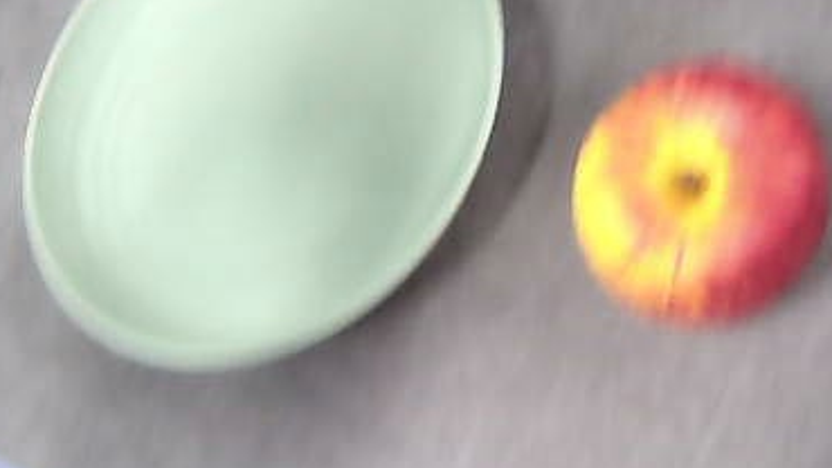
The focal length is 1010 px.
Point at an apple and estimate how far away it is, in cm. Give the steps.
Position in the image: (702, 178)
Edges: (701, 61), (701, 320)
Apparent size = 320 − 61 = 259 px
Physical size ≈ 7.1 cm
Distance from the camera = focal length × physical size ÷ apparent size = 1010 × 7.1 ÷ 259 = 27.7 cm
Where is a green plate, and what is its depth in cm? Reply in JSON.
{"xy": [264, 115], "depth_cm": 40.6}
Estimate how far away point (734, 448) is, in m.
0.31
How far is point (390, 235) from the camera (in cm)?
37.1
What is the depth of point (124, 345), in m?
0.40
